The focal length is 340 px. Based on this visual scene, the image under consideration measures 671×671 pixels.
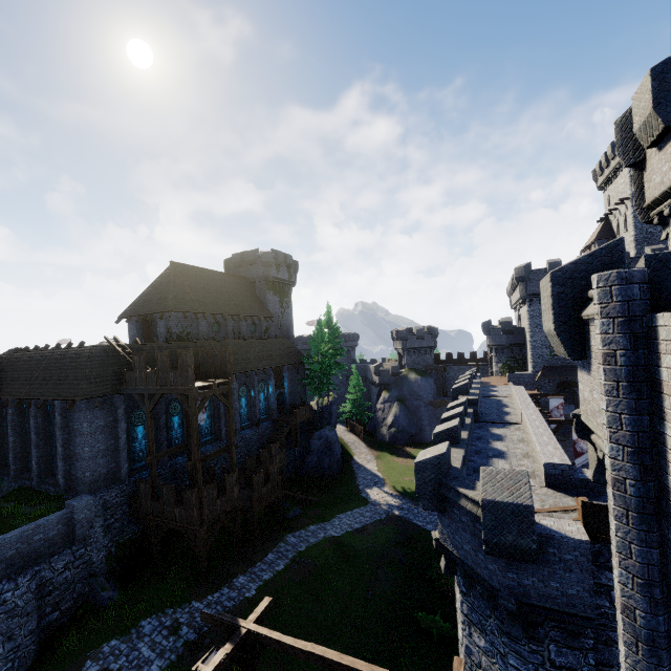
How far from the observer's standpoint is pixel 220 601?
17.9 meters

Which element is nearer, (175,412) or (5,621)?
(5,621)

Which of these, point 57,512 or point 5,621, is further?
point 57,512

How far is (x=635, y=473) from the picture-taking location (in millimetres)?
5004

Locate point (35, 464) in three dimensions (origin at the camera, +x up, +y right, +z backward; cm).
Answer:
(-850, -1971, -2202)

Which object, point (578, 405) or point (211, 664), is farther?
point (578, 405)

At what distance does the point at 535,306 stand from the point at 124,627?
44.6 m

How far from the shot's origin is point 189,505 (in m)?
19.5

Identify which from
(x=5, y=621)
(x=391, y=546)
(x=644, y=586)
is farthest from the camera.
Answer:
(x=391, y=546)

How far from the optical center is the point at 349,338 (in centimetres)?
7450

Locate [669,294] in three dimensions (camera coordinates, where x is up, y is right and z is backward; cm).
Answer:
(62, 498, -500)

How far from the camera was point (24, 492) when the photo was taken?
71.8 ft

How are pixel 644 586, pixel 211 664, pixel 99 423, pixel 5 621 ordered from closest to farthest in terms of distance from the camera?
pixel 644 586 < pixel 211 664 < pixel 5 621 < pixel 99 423

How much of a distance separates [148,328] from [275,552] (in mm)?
22615

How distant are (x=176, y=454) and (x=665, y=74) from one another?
32.1 meters

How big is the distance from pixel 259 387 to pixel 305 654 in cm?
2788

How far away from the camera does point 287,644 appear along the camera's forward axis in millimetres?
9578

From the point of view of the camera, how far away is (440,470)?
12547 millimetres

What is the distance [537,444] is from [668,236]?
9.60 metres

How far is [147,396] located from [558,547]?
2136cm

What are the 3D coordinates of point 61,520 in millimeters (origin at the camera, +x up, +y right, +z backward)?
(-10100, -14965, -18312)

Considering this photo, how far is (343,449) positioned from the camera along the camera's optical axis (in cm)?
4725

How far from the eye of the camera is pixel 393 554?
24.8 m
